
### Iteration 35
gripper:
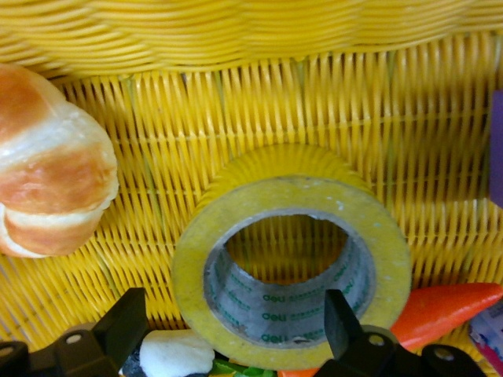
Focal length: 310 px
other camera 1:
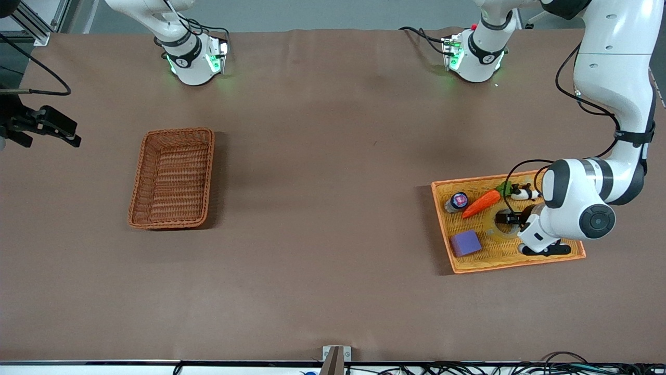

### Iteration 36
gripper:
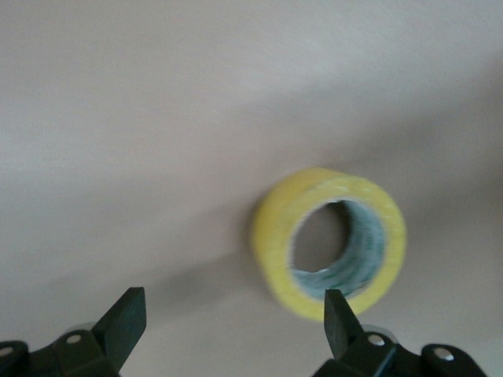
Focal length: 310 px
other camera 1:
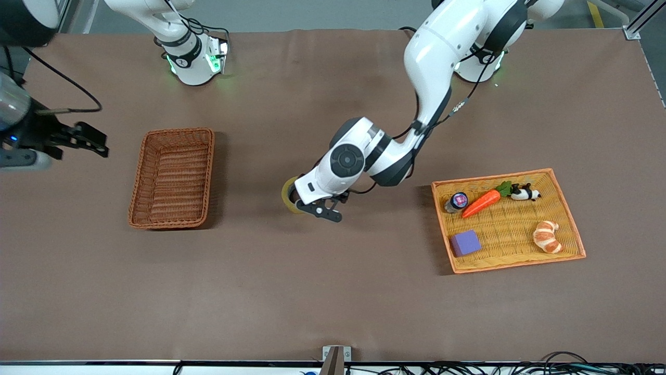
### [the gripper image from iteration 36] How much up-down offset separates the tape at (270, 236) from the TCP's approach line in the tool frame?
Estimate: 2.7 cm up.

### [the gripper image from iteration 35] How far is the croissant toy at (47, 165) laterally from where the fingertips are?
Around 7.4 cm left.

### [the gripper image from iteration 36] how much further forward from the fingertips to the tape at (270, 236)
It's 4.9 cm.

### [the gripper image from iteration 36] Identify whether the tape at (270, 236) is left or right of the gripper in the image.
The tape at (270, 236)? right.

